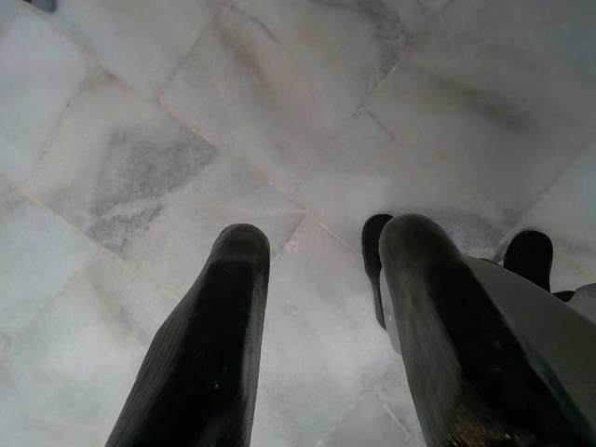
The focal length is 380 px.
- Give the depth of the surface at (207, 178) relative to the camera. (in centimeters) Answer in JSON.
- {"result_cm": 63.6}
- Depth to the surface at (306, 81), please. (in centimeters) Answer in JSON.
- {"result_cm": 62.2}
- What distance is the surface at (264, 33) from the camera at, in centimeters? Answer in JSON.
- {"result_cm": 62.1}
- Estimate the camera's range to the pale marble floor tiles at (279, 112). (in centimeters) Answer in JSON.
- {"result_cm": 62.6}
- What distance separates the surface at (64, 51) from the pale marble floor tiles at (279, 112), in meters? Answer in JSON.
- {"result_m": 0.375}
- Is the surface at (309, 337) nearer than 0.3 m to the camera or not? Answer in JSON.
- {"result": false}
